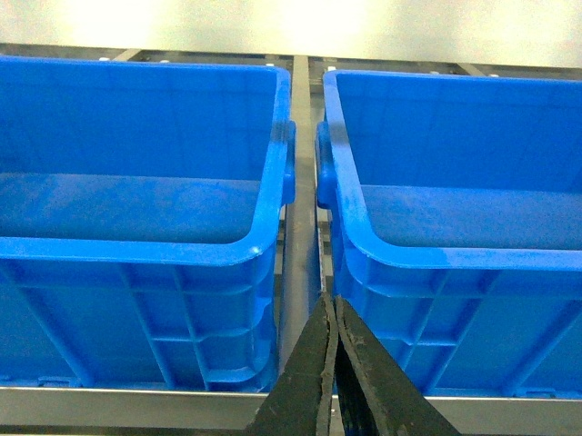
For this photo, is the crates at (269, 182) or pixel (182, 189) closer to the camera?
The crates at (269, 182) is nearer the lens.
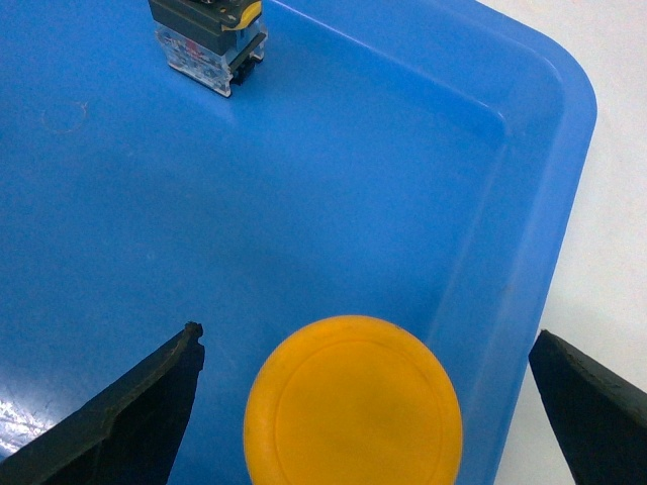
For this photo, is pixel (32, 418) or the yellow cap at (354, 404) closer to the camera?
The yellow cap at (354, 404) is nearer the lens.
